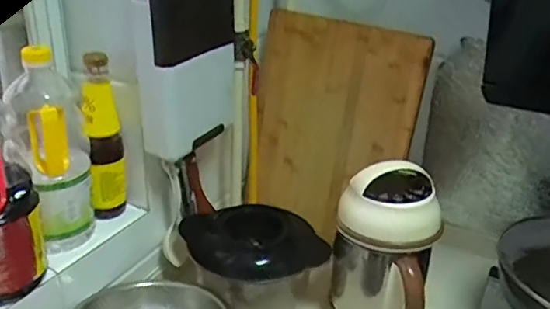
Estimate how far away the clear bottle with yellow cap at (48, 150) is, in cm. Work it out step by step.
Edge pixels: (29, 45), (73, 248)
True size: about 29.4 cm
Size in pixels = sqrt((73 - 29)^2 + (248 - 45)^2) = 208 px
Focal length: about 540 px
Depth = focal length * true size / size in pixels = 540 * 29.4 / 208 = 76.3 cm
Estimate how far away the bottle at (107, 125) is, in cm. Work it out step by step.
Edge pixels: (94, 51), (113, 218)
True size: about 26.2 cm
Size in pixels = sqrt((113 - 94)^2 + (218 - 51)^2) = 168 px
Depth = focal length * true size / size in pixels = 540 * 26.2 / 168 = 84.2 cm
